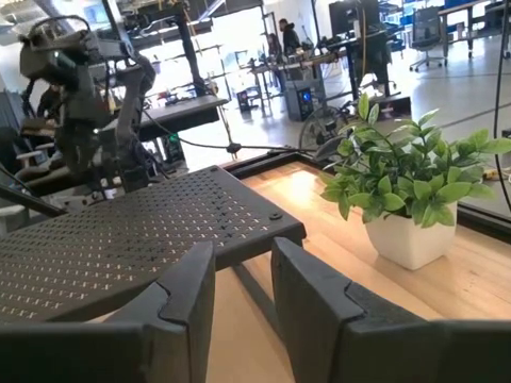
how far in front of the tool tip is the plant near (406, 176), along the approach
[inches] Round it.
8 in.
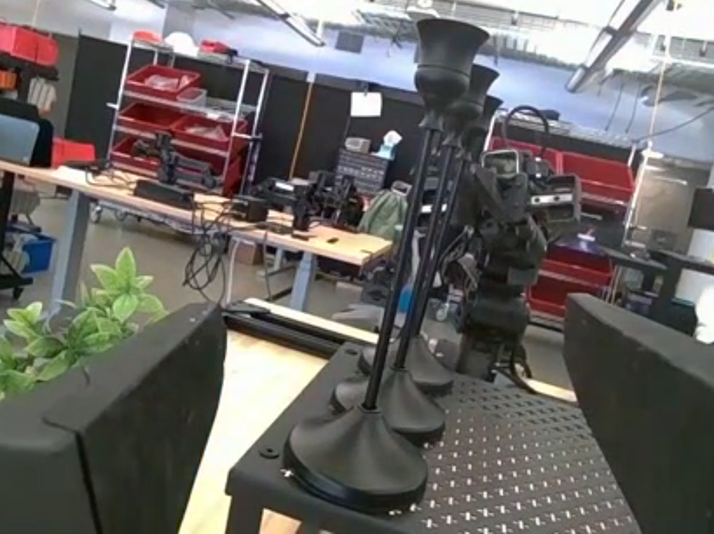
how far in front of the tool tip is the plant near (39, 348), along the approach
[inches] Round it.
8 in.
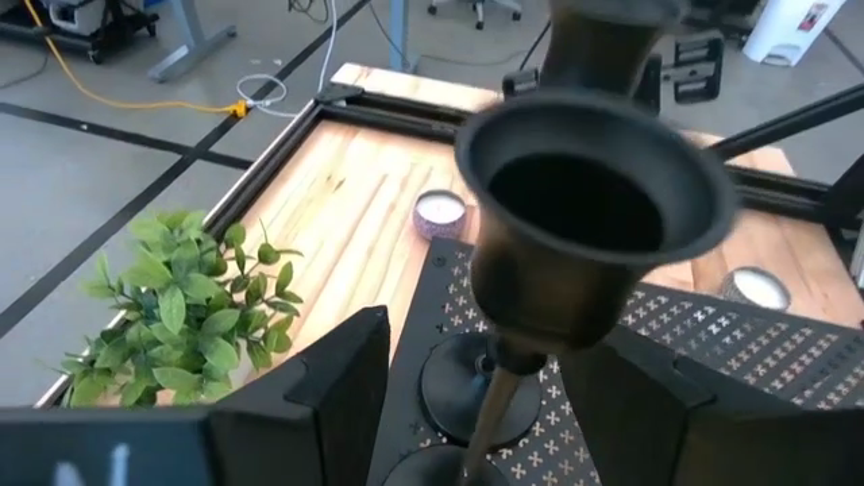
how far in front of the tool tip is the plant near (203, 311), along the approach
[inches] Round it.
6 in.
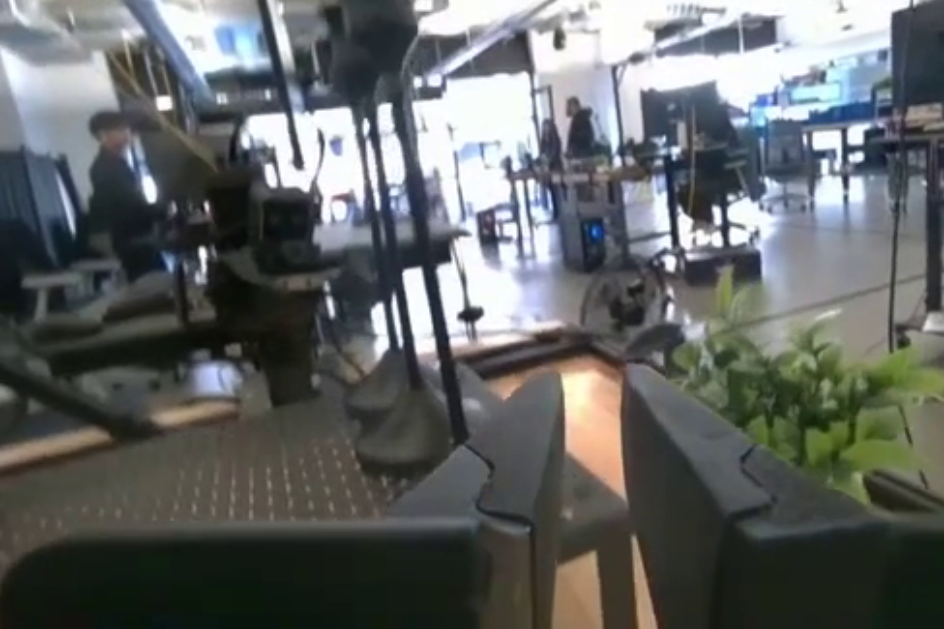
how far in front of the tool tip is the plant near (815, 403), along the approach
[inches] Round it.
8 in.
